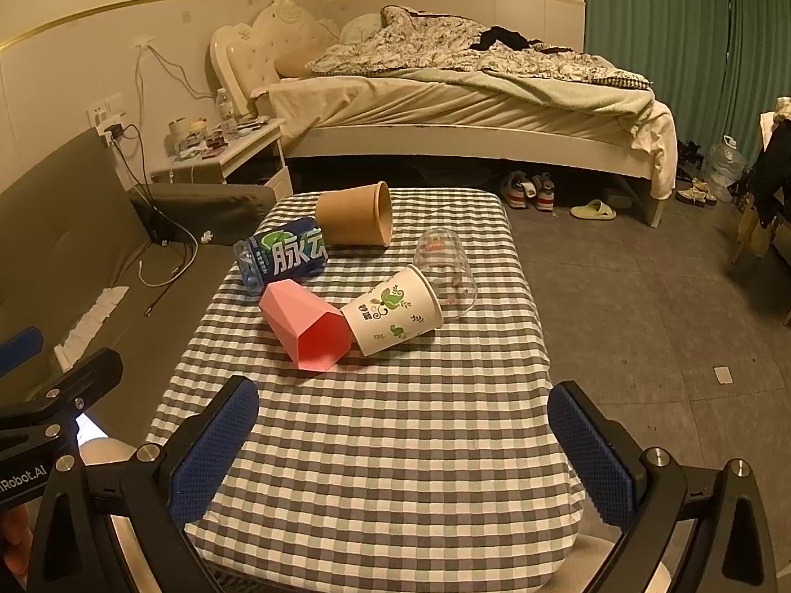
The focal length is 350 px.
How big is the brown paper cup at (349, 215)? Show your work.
Physical size ≈ 10.2 cm
Endpoints: (316, 217), (391, 213)
Size in the image = √((391 - 316)² + (217 - 213)²) = 75 px
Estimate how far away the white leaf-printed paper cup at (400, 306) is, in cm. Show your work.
Physical size ≈ 8.1 cm
Endpoints: (352, 330), (433, 291)
Size in the image = √((433 - 352)² + (330 - 291)²) = 90 px
Depth = focal length × physical size / size in the image = 350 × 8.1 / 90 = 31.5 cm
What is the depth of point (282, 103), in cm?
136.0
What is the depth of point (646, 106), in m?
1.046
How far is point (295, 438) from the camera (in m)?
0.271
